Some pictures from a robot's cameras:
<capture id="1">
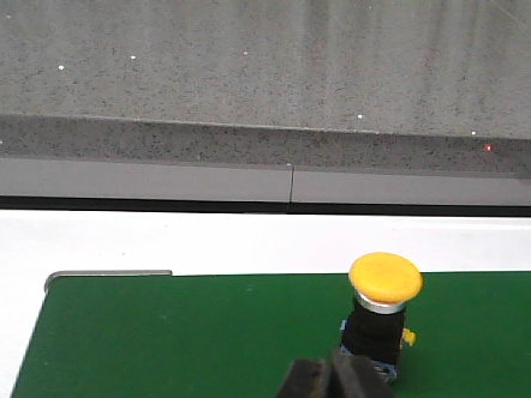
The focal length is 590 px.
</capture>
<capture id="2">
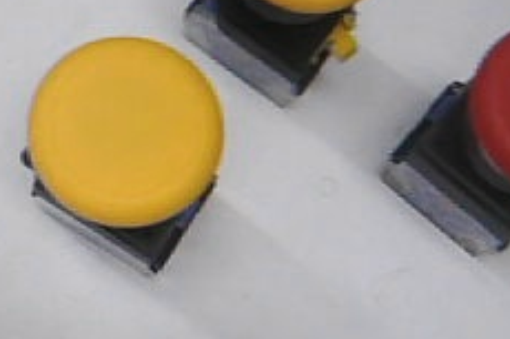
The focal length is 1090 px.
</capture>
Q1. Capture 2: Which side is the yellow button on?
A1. left

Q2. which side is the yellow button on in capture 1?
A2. right

